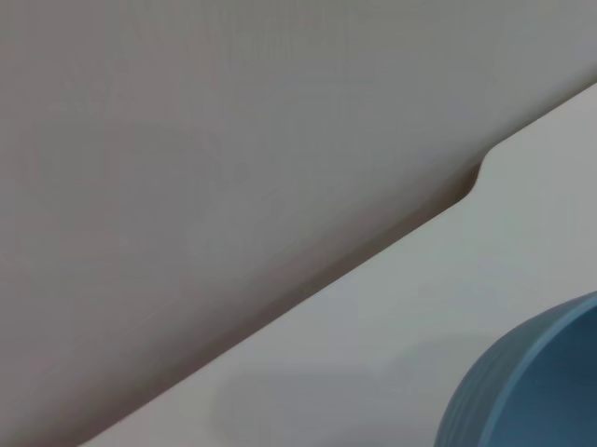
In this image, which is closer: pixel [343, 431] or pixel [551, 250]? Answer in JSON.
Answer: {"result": "pixel [343, 431]"}
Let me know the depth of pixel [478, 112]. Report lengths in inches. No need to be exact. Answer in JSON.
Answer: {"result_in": 17}
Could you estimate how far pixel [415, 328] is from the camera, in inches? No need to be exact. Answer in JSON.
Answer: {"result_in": 14}
